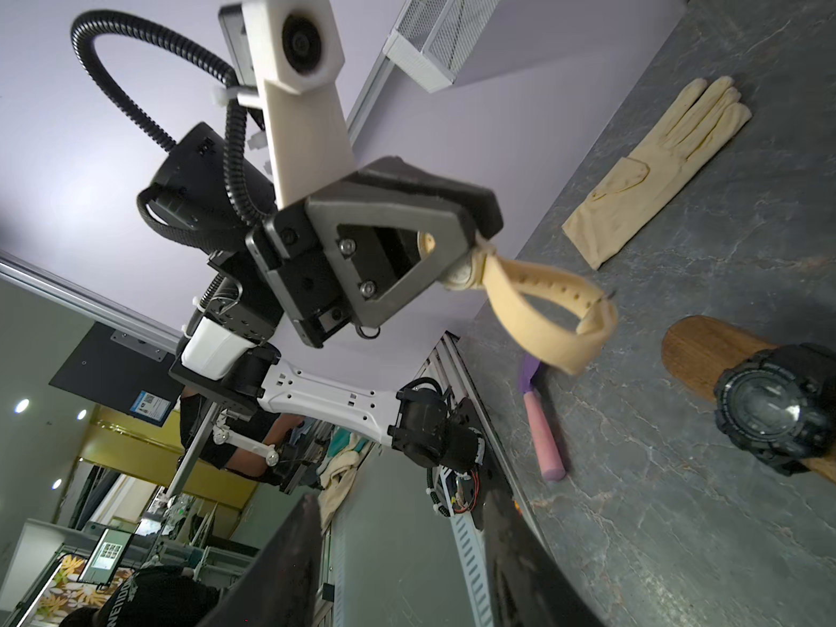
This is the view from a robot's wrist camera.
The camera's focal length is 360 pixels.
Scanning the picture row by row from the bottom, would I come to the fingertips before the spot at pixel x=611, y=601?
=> no
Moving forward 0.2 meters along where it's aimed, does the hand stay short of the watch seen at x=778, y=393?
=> no
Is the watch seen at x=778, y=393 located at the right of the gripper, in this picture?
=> yes
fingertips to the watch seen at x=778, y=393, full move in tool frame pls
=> right by 0.210 meters; down by 0.040 meters; forward by 0.098 meters
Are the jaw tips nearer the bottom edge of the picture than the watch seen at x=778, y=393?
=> yes
